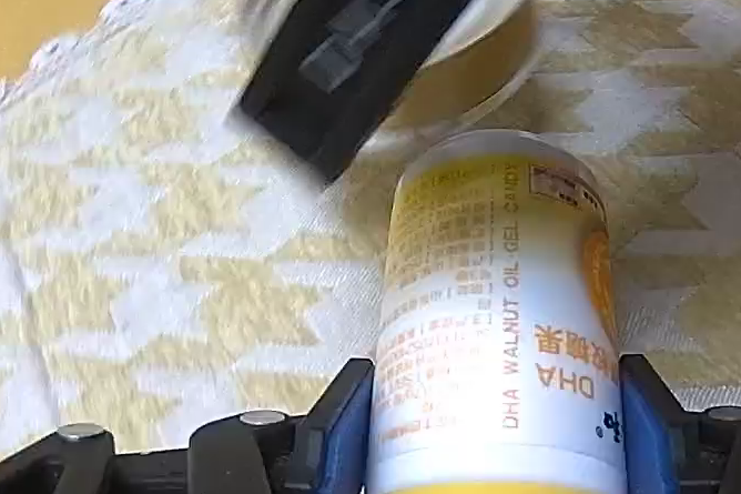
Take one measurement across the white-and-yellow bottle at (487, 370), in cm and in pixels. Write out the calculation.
Physical size ≈ 4.0 cm
Opposite edges: (376, 370), (617, 370)
Size in pixels = 617 - 376 = 241 px
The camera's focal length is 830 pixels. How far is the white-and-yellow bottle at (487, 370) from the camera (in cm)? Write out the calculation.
Distance = focal length × physical size / size in pixels = 830 × 4.0 / 241 = 13.8 cm
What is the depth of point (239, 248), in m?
0.213
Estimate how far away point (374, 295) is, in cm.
19.8
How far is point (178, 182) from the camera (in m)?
0.233
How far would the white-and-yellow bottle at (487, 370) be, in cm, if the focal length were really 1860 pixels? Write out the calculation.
Distance = focal length × physical size / size in pixels = 1860 × 4.0 / 241 = 30.9 cm
